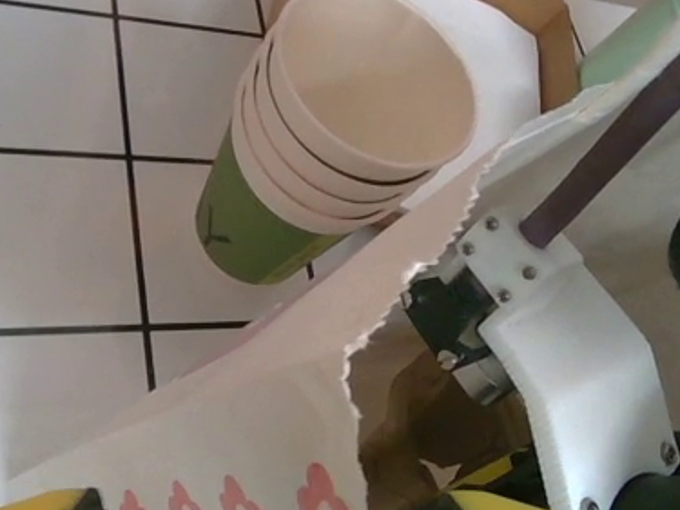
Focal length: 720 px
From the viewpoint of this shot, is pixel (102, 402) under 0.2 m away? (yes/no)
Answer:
no
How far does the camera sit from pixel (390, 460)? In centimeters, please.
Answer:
31.6 cm
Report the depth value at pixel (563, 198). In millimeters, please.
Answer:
173 mm
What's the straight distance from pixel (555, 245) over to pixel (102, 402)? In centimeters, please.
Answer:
23.0 cm
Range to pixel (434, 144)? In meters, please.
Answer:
0.297 m
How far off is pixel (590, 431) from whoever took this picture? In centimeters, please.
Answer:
17.5 cm
